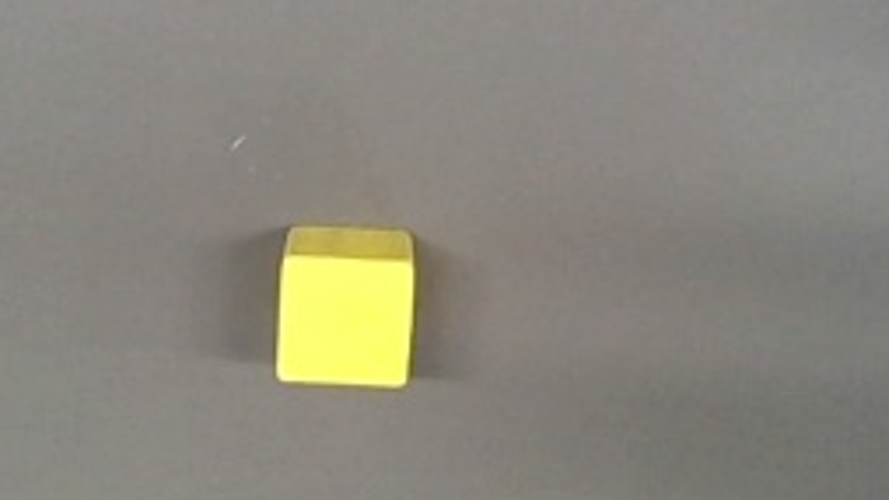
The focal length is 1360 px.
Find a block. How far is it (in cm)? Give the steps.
Position in the image: (344, 302)
Endpoints: (276, 303), (413, 311)
Span in pixels = √((413 - 276)² + (311 - 303)²) = 137 px
Physical span ≈ 5.0 cm
Depth = focal length × physical span / span in pixels = 1360 × 5.0 / 137 = 49.6 cm
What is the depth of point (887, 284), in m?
0.547
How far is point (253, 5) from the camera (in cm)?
53.4
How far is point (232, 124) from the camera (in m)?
0.541
